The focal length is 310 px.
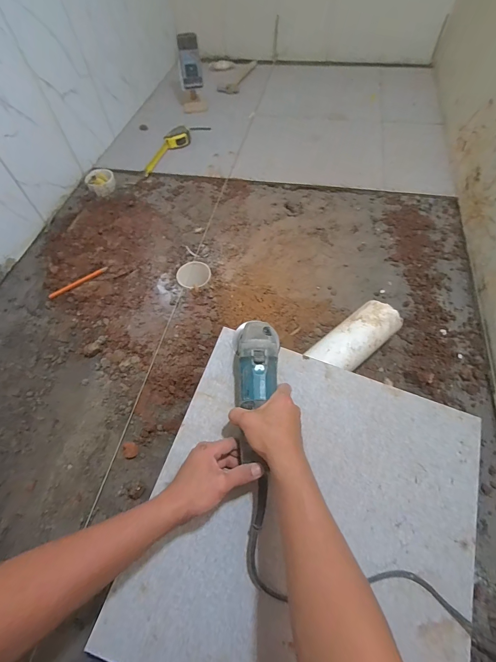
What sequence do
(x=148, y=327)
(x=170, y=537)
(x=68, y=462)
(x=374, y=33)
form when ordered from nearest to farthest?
(x=170, y=537) → (x=68, y=462) → (x=148, y=327) → (x=374, y=33)

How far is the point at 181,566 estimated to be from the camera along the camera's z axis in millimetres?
454

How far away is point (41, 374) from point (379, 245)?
3.018ft

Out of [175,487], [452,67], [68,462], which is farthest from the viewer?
[452,67]

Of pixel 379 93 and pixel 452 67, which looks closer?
pixel 452 67

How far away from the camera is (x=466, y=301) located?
0.787 m

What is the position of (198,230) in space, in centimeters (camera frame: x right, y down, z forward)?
(-14.8, -29.7, 93.4)

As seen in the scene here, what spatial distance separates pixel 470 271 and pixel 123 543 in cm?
92.9

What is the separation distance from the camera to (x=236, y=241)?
913mm

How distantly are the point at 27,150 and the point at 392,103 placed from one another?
1312 millimetres

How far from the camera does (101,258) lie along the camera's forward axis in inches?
35.40

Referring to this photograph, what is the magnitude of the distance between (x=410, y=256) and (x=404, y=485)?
1.972ft

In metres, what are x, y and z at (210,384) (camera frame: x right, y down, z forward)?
(-0.067, 0.095, 0.556)

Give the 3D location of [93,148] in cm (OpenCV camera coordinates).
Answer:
(-54.7, -64.5, 111.6)

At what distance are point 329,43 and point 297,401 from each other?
1.926 meters

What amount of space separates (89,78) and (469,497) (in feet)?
4.812

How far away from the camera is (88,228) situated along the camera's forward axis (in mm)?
963

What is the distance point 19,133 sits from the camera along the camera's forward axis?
836mm

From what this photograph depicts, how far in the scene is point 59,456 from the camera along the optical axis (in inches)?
24.43

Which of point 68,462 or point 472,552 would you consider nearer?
point 472,552

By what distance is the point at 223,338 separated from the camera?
0.591m

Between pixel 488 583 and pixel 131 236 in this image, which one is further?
pixel 131 236

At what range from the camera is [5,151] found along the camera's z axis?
801mm
